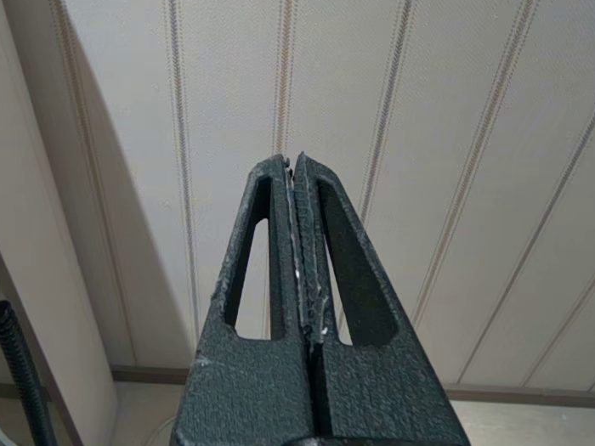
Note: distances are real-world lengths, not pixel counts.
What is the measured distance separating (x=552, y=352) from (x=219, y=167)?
0.69m

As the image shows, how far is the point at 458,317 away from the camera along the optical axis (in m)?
0.94

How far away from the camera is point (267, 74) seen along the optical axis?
609mm

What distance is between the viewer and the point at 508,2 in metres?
0.56

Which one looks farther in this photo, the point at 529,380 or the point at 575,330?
the point at 529,380

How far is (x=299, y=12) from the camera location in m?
0.56

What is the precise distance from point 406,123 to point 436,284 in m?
0.31

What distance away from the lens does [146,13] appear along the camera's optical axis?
55.3 cm

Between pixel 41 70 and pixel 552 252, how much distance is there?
2.401 ft

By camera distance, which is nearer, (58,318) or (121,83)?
(121,83)

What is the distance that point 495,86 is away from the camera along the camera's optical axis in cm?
62.8

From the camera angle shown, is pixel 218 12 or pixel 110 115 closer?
pixel 218 12

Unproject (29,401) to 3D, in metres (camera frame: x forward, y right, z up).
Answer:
(0.638, -0.323, -0.215)

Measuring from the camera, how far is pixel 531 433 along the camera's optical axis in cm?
107.3

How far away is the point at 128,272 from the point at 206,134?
307 mm

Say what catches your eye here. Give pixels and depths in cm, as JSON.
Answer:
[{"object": "panelled wall", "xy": [461, 98], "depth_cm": 64.0}]

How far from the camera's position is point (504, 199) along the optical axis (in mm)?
752

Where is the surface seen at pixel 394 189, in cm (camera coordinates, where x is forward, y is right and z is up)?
(73.4, 12.5, 4.6)
